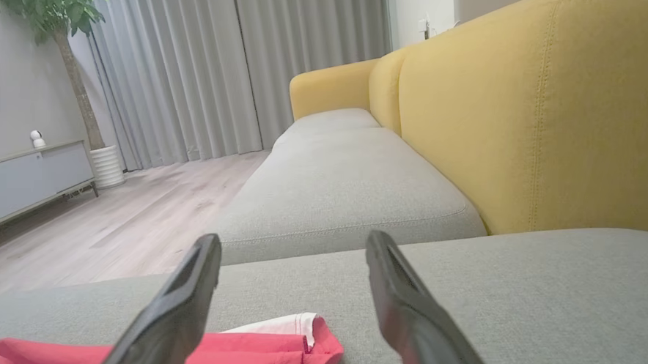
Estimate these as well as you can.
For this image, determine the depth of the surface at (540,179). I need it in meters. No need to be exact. I'd say 0.59 meters.
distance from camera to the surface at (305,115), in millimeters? Looks like 3042 millimeters.
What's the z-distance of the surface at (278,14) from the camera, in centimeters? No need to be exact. 367 centimeters, roughly.
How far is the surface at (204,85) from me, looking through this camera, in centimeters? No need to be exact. Its depth is about 384 centimeters.
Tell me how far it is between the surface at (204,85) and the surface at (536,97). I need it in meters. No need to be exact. It's about 3.75 meters.
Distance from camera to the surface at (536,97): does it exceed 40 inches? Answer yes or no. no
